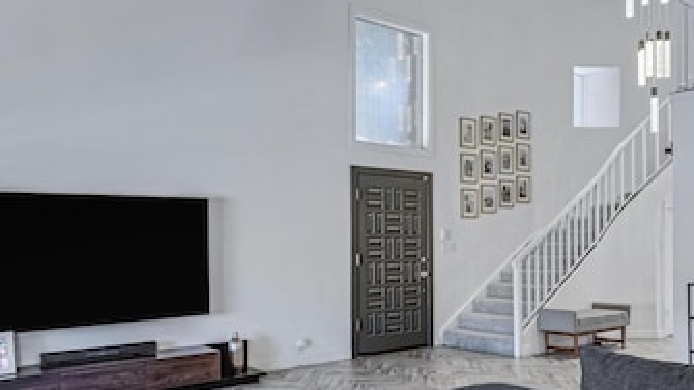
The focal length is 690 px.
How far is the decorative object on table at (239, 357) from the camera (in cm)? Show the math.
Edges: (237, 332), (239, 375)
Actual size: about 38.6 cm
Size in pixels = sqrt((239 - 237)^2 + (375 - 332)^2) = 43 px
Depth = focal length * actual size / size in pixels = 690 * 38.6 / 43 = 619.4 cm
